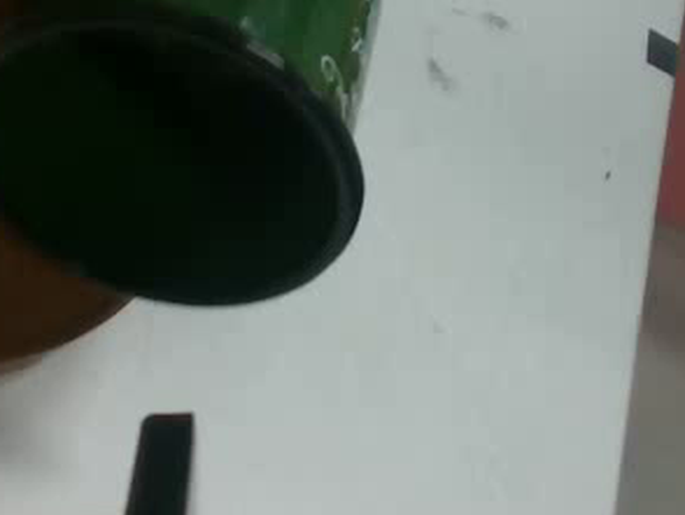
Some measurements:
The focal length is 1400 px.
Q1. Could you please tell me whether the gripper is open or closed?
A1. The gripper appears to be open, with its dark fingertips well apart.

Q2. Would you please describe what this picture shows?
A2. A close-up, slightly blurry view shows a green cylindrical container with a dark rim and white markings beside a brown rounded object, above a white surface with a few dark smudges.

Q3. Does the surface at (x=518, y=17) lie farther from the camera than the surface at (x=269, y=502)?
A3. Yep.

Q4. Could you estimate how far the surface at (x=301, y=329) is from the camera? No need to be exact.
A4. Roughly 414 mm.

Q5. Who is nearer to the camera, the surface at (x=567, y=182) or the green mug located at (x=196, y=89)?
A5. The green mug located at (x=196, y=89).

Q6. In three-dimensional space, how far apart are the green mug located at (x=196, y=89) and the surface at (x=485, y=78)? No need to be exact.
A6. Roughly 188 mm.

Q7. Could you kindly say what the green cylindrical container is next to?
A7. A brown rounded object

